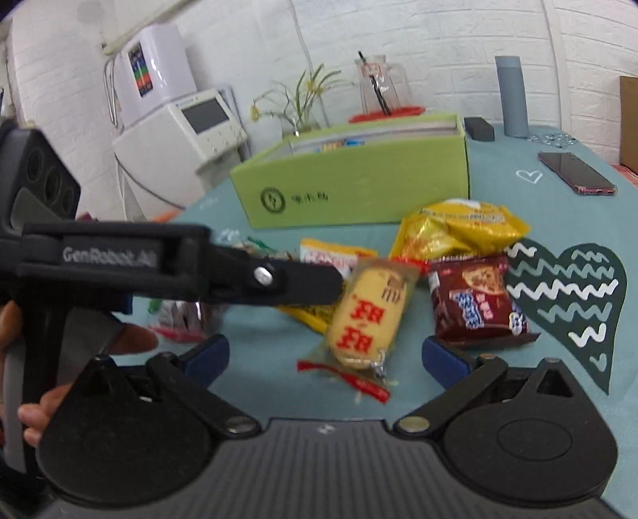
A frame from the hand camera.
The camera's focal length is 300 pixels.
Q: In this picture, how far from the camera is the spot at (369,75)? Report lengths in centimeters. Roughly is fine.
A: 59 centimetres or so.
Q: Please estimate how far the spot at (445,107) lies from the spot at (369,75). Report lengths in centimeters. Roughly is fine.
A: It comes to 22 centimetres.
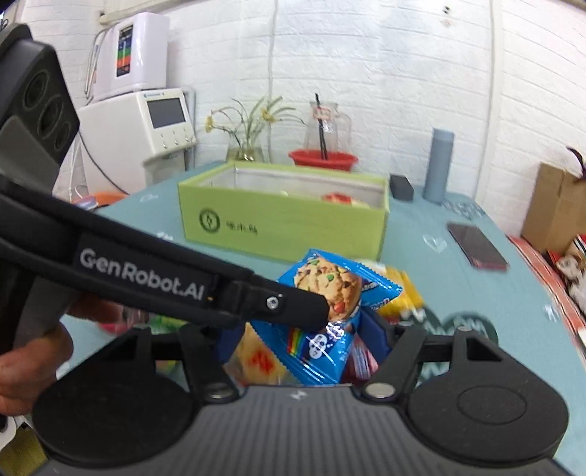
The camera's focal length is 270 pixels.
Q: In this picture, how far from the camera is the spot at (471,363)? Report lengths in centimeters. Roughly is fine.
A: 6 centimetres or so.
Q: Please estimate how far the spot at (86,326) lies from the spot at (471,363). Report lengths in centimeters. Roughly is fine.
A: It comes to 33 centimetres.
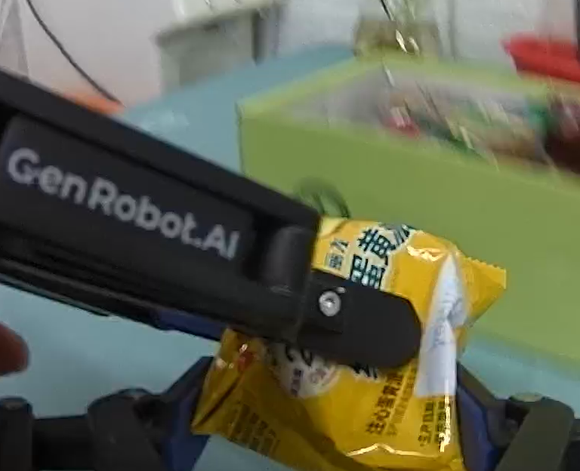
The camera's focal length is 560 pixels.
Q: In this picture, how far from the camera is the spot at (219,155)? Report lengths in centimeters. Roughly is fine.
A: 47 centimetres or so.
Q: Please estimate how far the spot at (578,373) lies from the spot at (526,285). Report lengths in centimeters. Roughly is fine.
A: It comes to 5 centimetres.
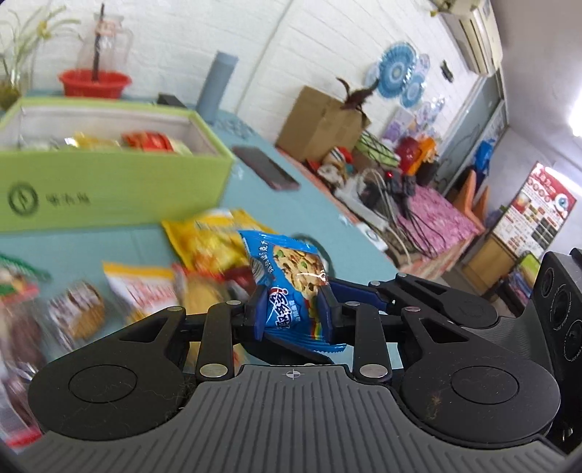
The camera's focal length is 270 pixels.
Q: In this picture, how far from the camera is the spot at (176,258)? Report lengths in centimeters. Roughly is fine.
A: 26 centimetres or so.
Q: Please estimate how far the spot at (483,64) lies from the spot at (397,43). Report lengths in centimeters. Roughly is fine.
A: It comes to 84 centimetres.
